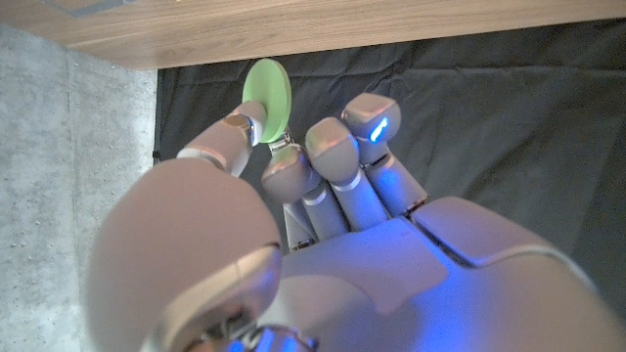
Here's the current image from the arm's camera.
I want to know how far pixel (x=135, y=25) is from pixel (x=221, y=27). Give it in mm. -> About 189 millimeters.
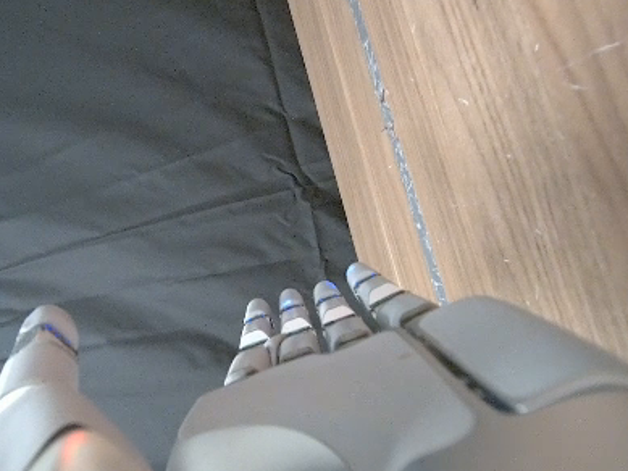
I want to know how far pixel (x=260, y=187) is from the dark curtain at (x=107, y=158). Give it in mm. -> About 299 millimeters.
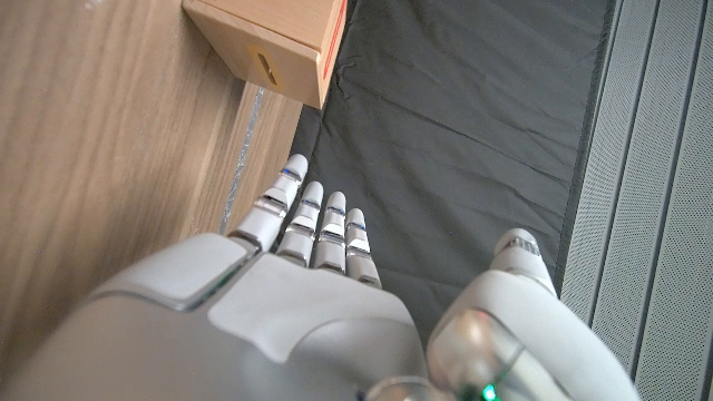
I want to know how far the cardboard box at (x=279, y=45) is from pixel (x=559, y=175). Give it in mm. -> About 895 millimeters.
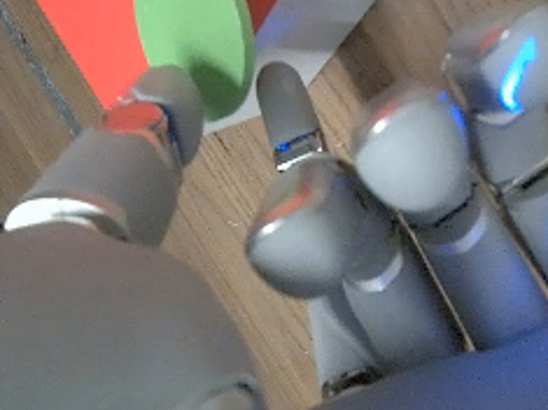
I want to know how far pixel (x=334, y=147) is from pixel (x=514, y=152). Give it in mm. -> About 150 millimeters.
